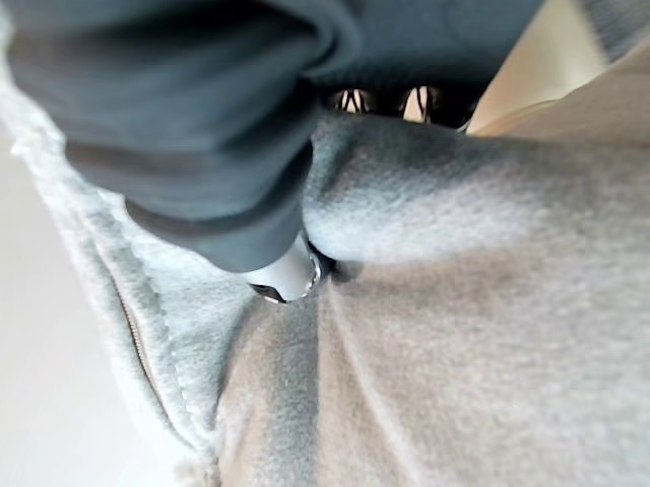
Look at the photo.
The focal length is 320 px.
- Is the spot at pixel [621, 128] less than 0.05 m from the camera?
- No.
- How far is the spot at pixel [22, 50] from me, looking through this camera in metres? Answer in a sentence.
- The camera is separated from the spot at pixel [22, 50] by 0.045 m.
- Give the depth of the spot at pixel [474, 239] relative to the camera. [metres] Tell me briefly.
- The depth of the spot at pixel [474, 239] is 0.079 m.
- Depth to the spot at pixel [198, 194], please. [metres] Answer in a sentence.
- In this image, the depth of the spot at pixel [198, 194] is roughly 0.066 m.
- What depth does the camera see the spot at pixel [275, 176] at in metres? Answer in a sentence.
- The spot at pixel [275, 176] appears at a camera distance of 0.071 m.
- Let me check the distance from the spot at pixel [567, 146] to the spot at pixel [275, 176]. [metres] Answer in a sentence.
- Measured point to point, the spot at pixel [567, 146] and the spot at pixel [275, 176] are 0.064 m apart.
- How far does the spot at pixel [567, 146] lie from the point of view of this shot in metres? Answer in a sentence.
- Measured from the camera, the spot at pixel [567, 146] is 0.070 m away.
